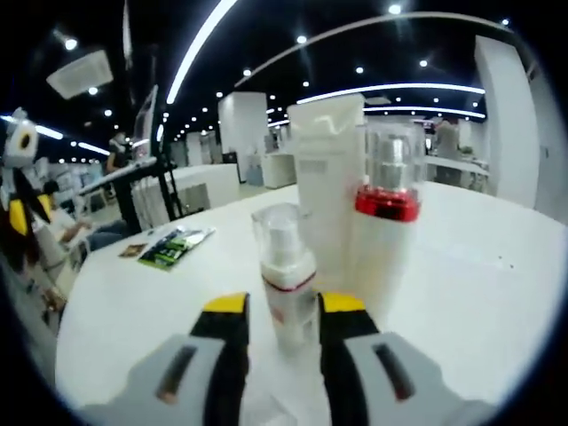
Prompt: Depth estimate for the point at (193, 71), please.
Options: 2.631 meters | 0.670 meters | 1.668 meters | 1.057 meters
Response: 2.631 meters

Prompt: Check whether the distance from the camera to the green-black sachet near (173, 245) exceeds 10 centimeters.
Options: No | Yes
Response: Yes

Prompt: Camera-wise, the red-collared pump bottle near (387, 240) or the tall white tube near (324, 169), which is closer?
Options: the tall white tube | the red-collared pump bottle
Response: the red-collared pump bottle

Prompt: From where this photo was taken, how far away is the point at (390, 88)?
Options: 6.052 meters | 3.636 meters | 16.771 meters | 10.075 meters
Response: 3.636 meters

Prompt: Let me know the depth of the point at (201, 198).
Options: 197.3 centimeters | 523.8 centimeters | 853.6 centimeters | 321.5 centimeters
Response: 197.3 centimeters

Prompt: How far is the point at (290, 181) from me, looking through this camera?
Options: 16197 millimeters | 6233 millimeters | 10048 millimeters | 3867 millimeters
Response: 3867 millimeters

